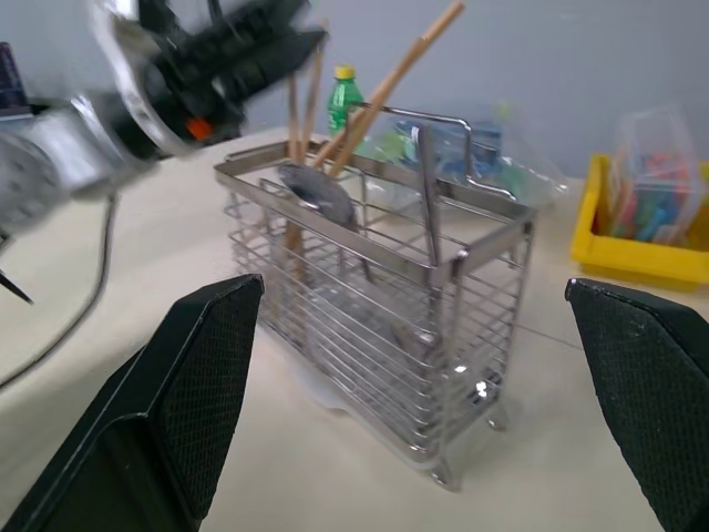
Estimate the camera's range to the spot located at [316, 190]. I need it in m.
0.225m
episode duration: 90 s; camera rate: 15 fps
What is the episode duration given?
The episode duration is given as 90 seconds.
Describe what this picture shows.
A metal wire rack holding wooden sticks and a metal utensil stands on a pale table between two black gripper fingers, with another robot arm at the upper left and a green bottle and a yellow bin behind.
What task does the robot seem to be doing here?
It seems to be handling utensils in a wire rack, perhaps putting them in or taking them out.
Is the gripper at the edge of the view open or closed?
Wide open
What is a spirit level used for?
It is used to check whether a surface is perfectly horizontal or vertical.
